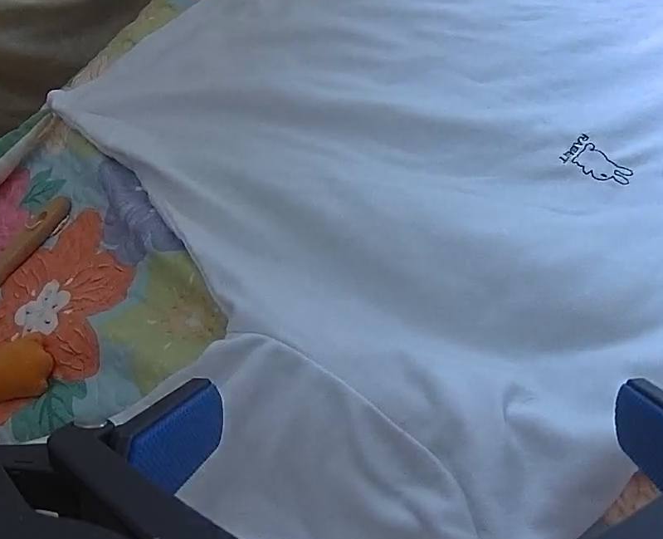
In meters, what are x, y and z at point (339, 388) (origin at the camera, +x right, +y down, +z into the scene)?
(0.004, 0.063, 0.327)

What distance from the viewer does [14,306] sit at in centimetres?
47.8

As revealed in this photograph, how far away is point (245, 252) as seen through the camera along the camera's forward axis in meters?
0.416

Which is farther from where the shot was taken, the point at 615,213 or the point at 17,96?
the point at 17,96

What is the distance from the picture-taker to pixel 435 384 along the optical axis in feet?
1.014

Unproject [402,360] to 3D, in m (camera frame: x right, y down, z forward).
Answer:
(0.038, 0.049, 0.328)

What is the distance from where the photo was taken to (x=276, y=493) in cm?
32.6

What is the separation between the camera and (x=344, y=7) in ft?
1.753

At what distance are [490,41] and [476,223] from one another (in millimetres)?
171

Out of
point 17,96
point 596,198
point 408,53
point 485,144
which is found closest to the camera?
point 596,198

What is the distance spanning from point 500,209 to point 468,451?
0.502 ft

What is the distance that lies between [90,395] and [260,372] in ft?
0.480

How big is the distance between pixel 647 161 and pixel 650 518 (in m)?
0.332

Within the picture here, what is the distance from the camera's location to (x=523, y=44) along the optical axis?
43.1 cm

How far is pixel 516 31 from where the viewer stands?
0.439m

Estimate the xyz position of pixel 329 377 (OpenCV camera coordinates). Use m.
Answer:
(-0.002, 0.058, 0.331)

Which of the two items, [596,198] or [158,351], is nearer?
[596,198]

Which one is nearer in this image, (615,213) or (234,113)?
(615,213)

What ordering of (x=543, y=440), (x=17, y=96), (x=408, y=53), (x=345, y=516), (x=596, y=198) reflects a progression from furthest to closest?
(x=17, y=96) > (x=408, y=53) > (x=596, y=198) > (x=345, y=516) > (x=543, y=440)

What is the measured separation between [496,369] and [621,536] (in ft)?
0.837

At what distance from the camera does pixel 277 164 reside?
44.8cm

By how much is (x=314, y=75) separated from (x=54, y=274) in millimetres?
274

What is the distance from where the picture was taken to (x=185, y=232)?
16.79 inches
